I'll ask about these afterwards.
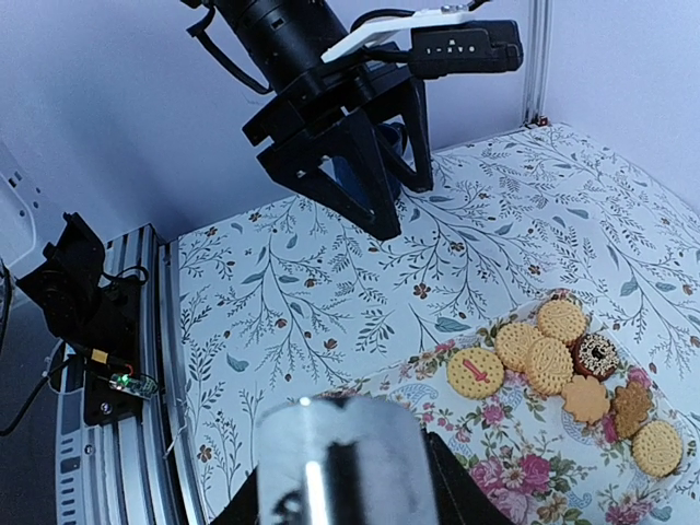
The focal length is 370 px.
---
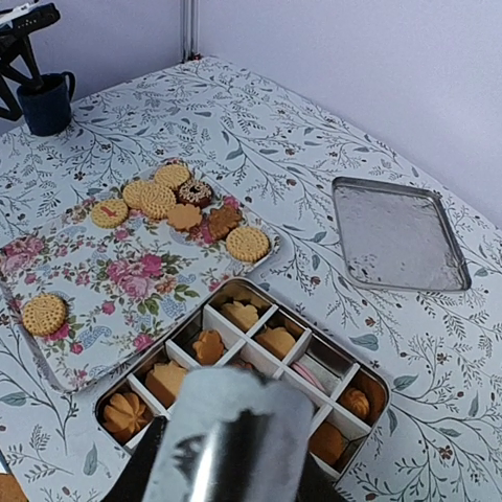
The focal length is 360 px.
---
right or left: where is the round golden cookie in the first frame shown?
right
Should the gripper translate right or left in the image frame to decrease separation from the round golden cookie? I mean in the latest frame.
left
